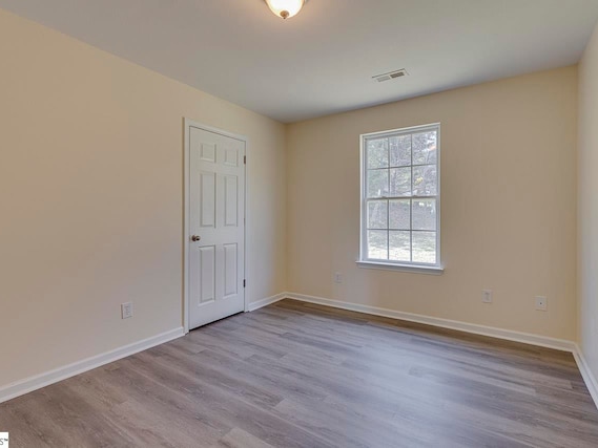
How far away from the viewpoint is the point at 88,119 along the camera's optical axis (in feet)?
7.66

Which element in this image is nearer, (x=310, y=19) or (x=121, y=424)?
(x=121, y=424)

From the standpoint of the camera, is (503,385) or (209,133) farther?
(209,133)

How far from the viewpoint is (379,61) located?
2.56 m

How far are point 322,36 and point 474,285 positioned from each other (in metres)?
2.62

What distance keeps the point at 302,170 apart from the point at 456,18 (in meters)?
2.49

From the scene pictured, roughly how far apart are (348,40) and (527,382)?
2709 mm

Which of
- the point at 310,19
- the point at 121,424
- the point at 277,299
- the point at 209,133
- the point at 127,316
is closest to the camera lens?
the point at 121,424

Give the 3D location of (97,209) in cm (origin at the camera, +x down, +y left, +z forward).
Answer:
(-11, 155, 238)

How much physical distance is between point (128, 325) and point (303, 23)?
268cm

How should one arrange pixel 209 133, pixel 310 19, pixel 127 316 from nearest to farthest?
pixel 310 19 → pixel 127 316 → pixel 209 133

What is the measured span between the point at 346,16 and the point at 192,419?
262 cm

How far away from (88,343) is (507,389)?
2.98 meters

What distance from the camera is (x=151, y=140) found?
2.74 meters

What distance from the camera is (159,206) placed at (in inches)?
110

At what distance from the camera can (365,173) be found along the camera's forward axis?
12.4 ft

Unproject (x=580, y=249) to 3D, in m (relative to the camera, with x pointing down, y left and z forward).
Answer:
(0.20, -2.23, 2.49)

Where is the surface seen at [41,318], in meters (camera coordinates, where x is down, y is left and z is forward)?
(0.64, 1.75, 2.10)

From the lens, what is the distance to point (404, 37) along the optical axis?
2.22 metres

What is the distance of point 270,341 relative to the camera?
9.38 feet

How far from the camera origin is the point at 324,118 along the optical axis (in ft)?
13.1

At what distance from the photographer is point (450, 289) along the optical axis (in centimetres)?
318
